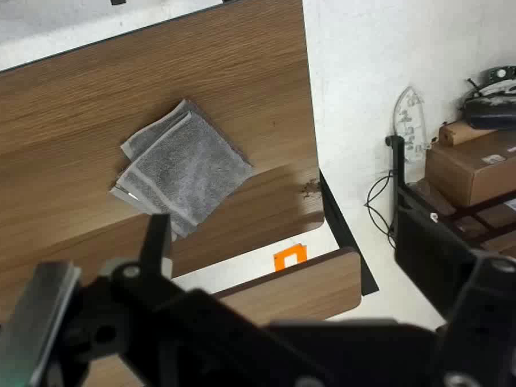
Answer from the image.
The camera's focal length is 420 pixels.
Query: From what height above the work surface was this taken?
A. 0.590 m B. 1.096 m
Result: A. 0.590 m
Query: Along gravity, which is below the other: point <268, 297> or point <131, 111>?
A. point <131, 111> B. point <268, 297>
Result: A. point <131, 111>
